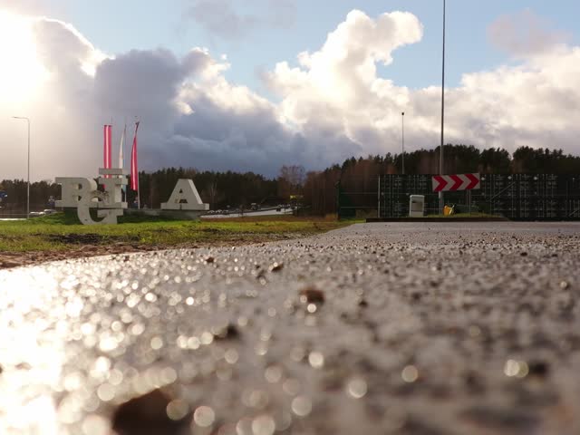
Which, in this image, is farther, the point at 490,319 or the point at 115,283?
the point at 115,283

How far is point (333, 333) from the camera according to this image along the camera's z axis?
171 cm

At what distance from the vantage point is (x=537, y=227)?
15554 millimetres

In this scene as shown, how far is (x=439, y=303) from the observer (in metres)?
2.11

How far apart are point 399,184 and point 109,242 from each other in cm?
2932

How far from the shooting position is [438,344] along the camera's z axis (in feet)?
4.98

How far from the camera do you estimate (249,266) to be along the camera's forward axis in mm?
3896

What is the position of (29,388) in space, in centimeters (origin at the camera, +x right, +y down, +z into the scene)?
(-60, 39, 133)

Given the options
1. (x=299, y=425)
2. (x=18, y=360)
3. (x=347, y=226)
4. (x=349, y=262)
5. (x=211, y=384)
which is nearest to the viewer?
(x=299, y=425)

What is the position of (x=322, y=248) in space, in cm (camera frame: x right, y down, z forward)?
(33, 33, 618)

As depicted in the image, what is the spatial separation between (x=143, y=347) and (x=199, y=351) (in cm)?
19

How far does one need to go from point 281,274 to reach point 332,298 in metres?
1.03

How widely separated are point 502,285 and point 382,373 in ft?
4.50

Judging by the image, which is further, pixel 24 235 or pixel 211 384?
pixel 24 235

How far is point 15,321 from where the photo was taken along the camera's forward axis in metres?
2.20

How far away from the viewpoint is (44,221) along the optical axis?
29.9m

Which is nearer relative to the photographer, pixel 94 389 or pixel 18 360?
pixel 94 389

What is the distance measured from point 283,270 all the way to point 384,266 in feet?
2.00

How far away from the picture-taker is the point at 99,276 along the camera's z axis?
367cm

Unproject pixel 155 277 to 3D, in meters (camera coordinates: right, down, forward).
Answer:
(-0.79, 0.35, 3.44)

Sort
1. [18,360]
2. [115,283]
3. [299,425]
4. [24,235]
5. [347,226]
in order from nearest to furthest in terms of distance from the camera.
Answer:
[299,425] → [18,360] → [115,283] → [24,235] → [347,226]

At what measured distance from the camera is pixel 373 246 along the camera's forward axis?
21.8ft

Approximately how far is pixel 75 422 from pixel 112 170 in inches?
1310
